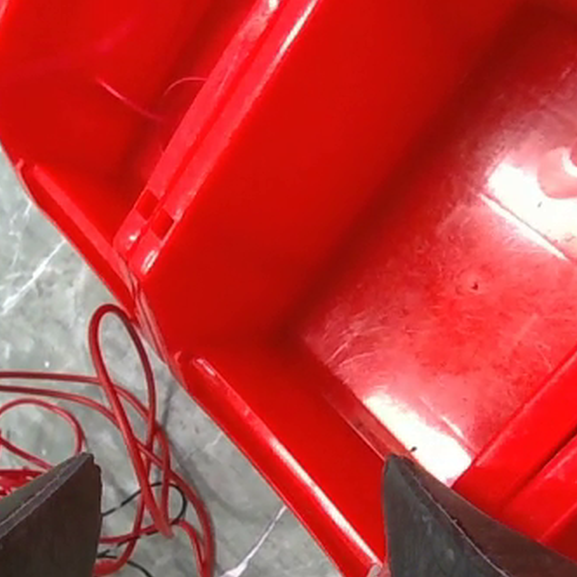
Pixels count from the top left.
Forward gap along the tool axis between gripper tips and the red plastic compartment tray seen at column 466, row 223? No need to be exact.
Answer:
10 cm.
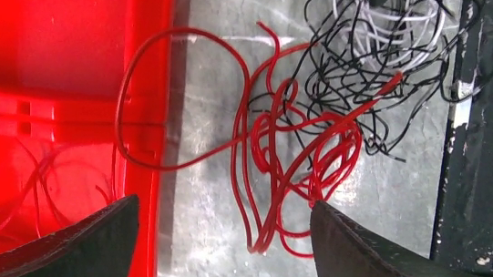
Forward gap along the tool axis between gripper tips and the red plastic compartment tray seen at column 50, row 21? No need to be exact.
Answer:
14 cm.
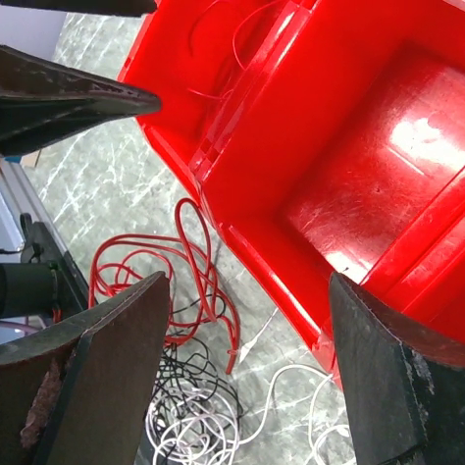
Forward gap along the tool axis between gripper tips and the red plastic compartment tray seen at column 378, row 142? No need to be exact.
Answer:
11 cm.
